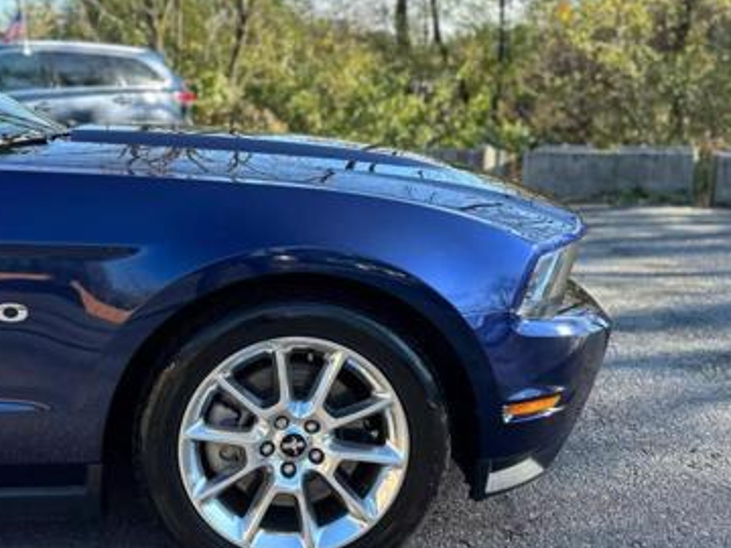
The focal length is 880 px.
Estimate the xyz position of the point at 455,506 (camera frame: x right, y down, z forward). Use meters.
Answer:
(0.29, 0.75, 2.88)

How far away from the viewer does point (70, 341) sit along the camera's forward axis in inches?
85.9

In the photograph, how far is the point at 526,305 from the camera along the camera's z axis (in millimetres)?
2472

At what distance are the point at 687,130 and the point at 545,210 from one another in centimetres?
804

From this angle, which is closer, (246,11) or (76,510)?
(76,510)

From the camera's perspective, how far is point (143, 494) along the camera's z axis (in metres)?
2.36

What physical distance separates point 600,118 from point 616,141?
1.07ft

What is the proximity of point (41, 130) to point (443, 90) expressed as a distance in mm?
9450

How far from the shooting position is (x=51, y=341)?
2174 millimetres

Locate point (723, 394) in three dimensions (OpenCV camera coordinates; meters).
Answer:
(1.54, 0.52, 4.01)

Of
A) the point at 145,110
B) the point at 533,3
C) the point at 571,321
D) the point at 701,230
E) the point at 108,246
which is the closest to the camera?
the point at 108,246

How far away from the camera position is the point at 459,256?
94.1 inches

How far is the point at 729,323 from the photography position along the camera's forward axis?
16.7ft

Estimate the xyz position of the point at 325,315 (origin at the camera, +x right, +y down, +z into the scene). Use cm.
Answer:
(-11, 11, 229)

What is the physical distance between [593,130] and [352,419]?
8.99m

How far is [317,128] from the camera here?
11.7 meters

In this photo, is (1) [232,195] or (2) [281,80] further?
(2) [281,80]

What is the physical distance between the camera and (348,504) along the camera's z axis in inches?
94.3

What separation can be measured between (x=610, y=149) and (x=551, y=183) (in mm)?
770

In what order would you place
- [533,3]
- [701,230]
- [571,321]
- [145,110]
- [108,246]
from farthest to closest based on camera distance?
[533,3]
[145,110]
[701,230]
[571,321]
[108,246]

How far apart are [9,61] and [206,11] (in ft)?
18.4

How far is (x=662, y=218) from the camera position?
8.23 m

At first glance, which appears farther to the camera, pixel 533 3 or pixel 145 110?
pixel 533 3
